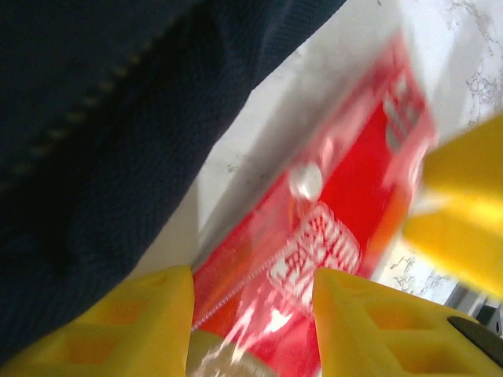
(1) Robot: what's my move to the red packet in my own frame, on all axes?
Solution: 0.031 m right; 0.003 m up; 0.034 m forward.
